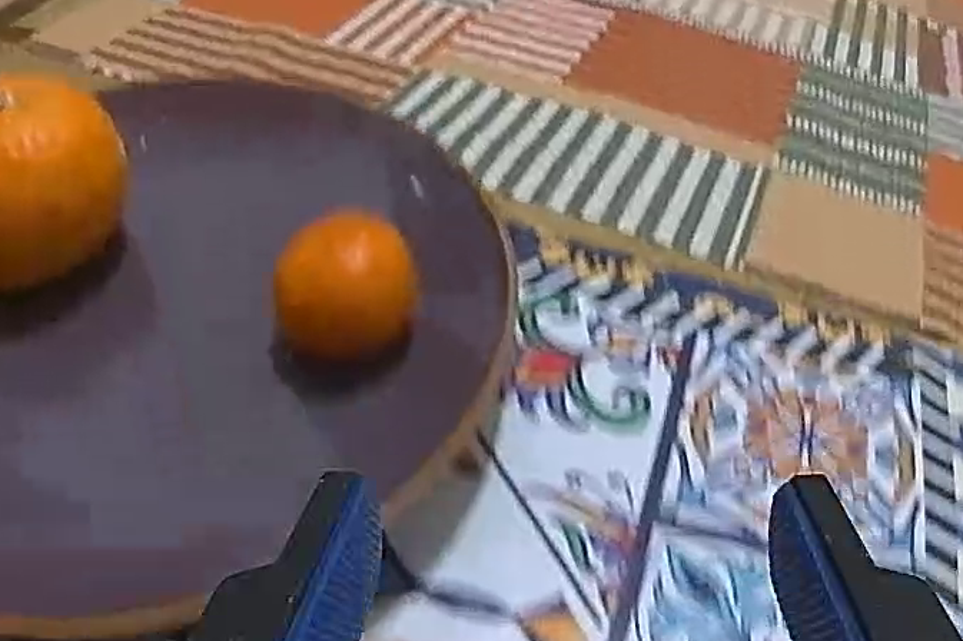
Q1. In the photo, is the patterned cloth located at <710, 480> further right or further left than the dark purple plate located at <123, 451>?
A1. right

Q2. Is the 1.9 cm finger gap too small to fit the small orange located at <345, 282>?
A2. yes

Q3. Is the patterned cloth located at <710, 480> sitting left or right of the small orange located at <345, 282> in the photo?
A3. right

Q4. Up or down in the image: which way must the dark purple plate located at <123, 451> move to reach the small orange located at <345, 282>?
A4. up

